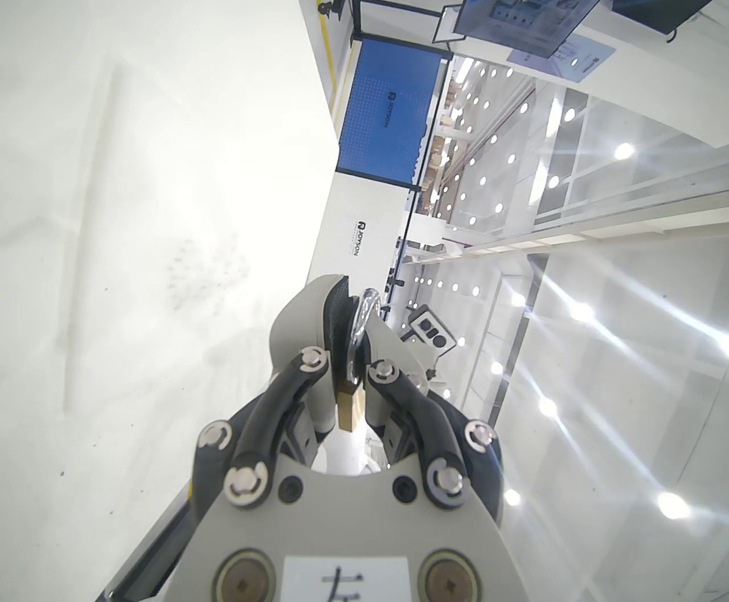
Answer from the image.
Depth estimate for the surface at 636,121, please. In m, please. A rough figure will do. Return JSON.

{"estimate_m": 3.83}

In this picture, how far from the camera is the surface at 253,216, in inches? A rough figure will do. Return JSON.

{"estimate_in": 13}

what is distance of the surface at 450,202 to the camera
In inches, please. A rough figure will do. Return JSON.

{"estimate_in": 315}

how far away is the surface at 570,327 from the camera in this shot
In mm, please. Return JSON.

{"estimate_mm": 5161}

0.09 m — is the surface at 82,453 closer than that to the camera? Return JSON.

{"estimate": false}

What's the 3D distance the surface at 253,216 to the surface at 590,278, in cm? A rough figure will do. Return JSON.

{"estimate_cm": 642}

